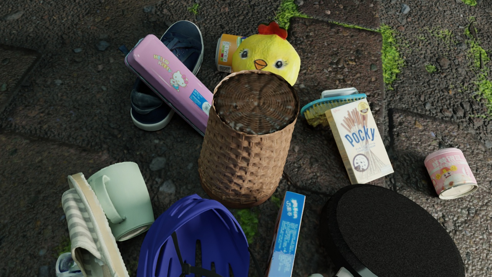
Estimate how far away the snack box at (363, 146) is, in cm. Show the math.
Edge pixels: (345, 104), (374, 180)
Actual size across the line of sight ≈ 15.2 cm
Apparent size = √((374 - 345)² + (180 - 104)²) = 81 px
Focal length ≈ 350 px
Depth = focal length · actual size / apparent size = 350 · 15.2 / 81 = 65.7 cm
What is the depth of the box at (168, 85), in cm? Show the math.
Edge pixels: (134, 47), (208, 118)
Actual size across the line of sight ≈ 18.9 cm
Apparent size = √((208 - 134)² + (118 - 47)²) = 103 px
Depth = focal length · actual size / apparent size = 350 · 18.9 / 103 = 64.2 cm
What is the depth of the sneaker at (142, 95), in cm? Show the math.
Edge pixels: (195, 25), (137, 127)
Actual size across the line of sight ≈ 23.7 cm
Apparent size = √((195 - 137)² + (127 - 25)²) = 117 px
Depth = focal length · actual size / apparent size = 350 · 23.7 / 117 = 70.9 cm
